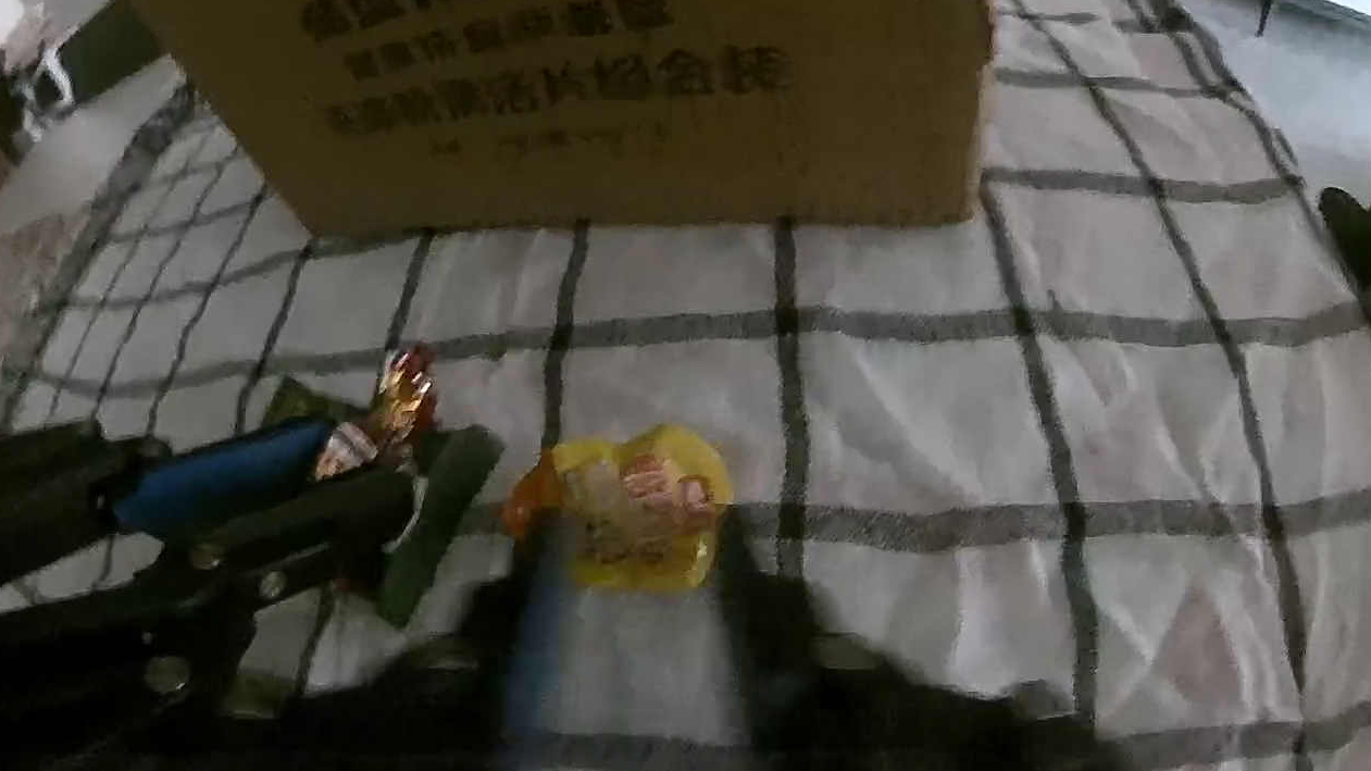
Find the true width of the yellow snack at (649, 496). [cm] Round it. ~3cm.
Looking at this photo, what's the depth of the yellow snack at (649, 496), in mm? ~124mm.
